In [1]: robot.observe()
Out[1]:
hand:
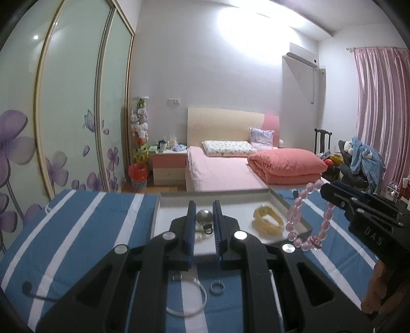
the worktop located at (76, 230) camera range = 25cm.
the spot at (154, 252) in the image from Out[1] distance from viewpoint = 6cm.
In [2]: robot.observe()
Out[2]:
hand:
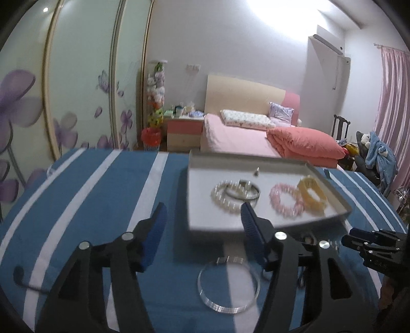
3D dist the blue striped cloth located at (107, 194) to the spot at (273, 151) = 135cm.
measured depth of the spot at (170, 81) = 189cm.
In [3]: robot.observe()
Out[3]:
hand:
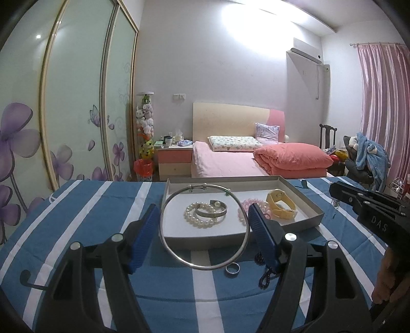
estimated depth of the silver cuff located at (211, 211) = 32cm.
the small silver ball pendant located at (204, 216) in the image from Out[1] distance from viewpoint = 12cm.
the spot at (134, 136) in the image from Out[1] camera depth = 196cm.
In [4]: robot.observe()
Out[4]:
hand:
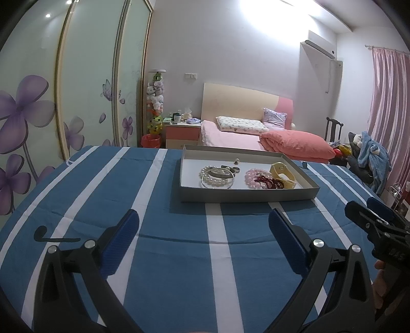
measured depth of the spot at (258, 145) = 161cm.
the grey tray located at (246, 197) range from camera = 29cm.
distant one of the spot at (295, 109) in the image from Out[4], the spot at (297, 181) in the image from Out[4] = The spot at (295, 109) in the image from Out[4].
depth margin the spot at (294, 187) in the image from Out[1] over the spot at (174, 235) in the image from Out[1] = 114cm.
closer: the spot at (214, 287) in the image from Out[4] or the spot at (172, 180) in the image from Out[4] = The spot at (214, 287) in the image from Out[4].
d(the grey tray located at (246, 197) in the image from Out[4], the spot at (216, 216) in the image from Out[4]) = 7cm.
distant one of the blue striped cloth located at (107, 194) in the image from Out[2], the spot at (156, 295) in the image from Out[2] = The blue striped cloth located at (107, 194) in the image from Out[2].
